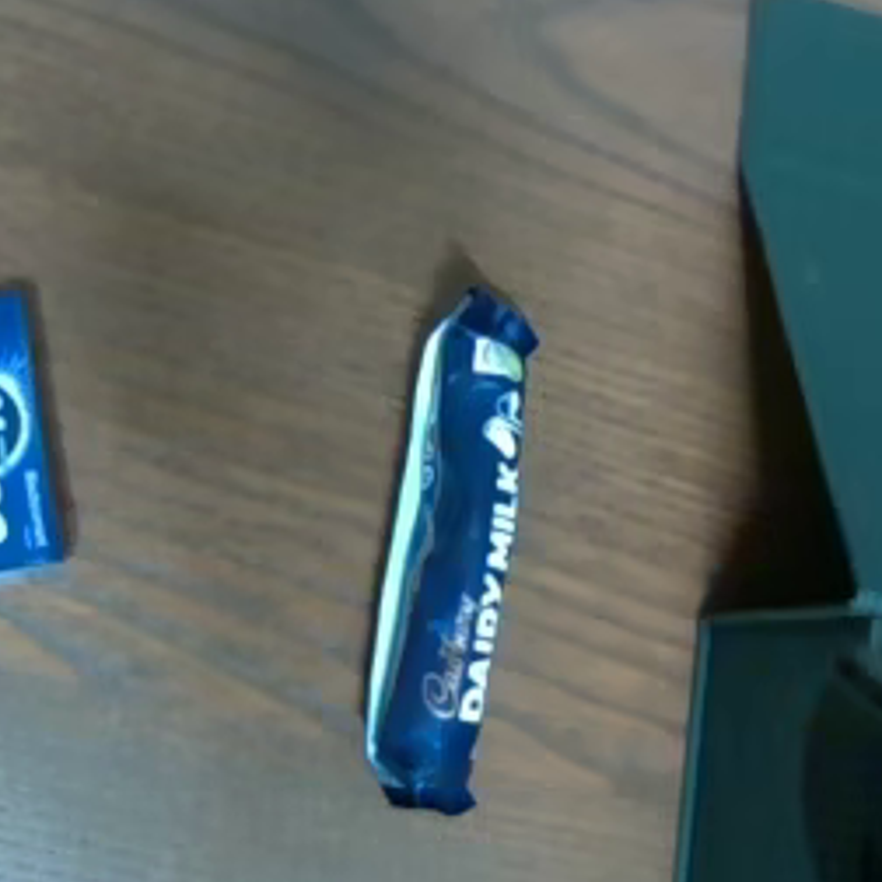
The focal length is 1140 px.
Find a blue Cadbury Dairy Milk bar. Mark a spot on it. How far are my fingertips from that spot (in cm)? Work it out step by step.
Where the fingertips would meet: pixel (319, 701), depth ≈ 9.5 cm
Blue Cadbury Dairy Milk bar: pixel (428, 663), depth ≈ 31.4 cm
Ahead = object depth - fingertip depth = 31.4 - 9.5 = 21.9 cm
Right of the fingertips ≈ 2.8 cm
Down from the fingertips ≈ 6.7 cm
Straight-line distance = √(ahead² + right² + down²) = √(21.9² + 2.8² + 6.7²) = 23.1 cm
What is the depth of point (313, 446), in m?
0.349
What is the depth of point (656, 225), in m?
0.397
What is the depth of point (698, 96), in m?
0.416
